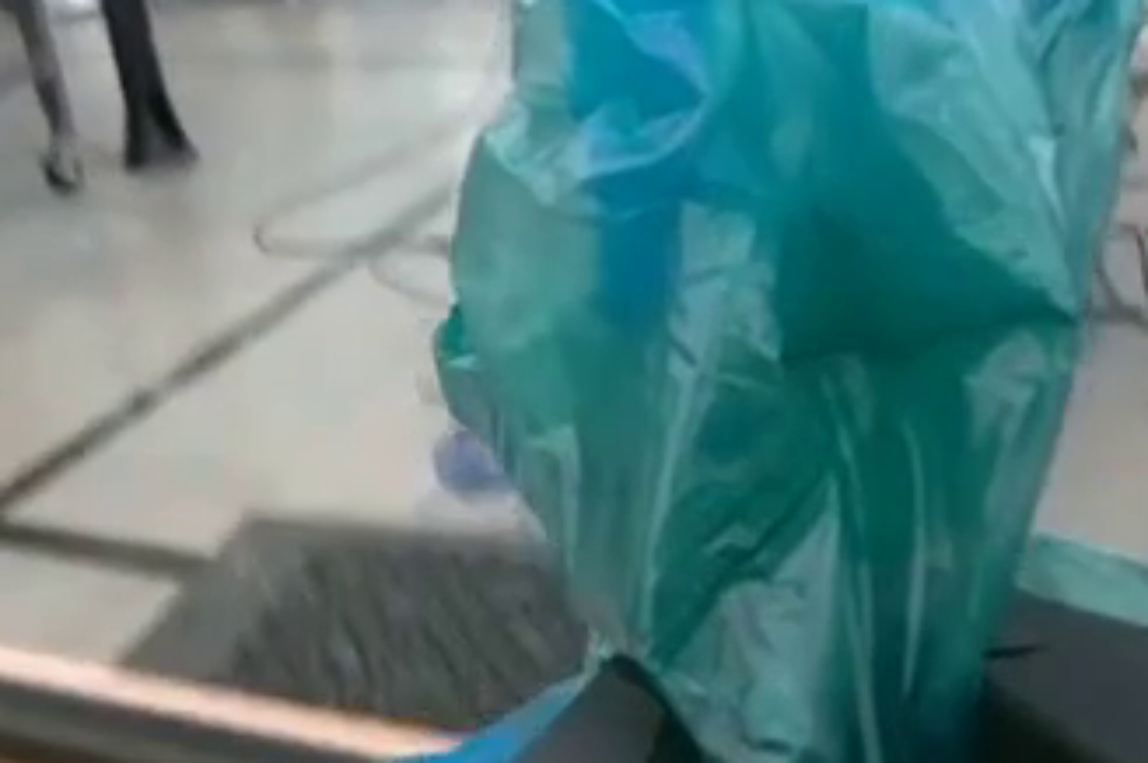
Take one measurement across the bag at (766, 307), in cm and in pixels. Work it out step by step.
Actual size ≈ 4.9 cm
Edges: (455, 245), (1073, 370)
Size in pixels = √((1073 - 455)² + (370 - 245)²) = 631 px
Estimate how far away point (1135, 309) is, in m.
2.464
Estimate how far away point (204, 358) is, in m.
2.463
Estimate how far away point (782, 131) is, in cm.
7.4
